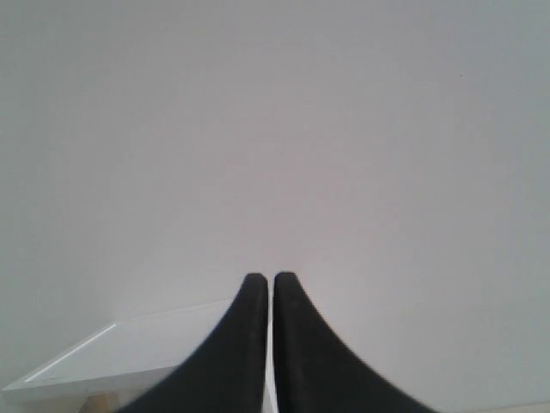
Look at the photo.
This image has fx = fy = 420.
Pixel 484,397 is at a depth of 0.648 meters.
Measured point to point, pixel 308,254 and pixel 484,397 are 0.338 meters apart.
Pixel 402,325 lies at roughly 0.665 meters from the camera.
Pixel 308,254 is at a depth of 0.684 meters.
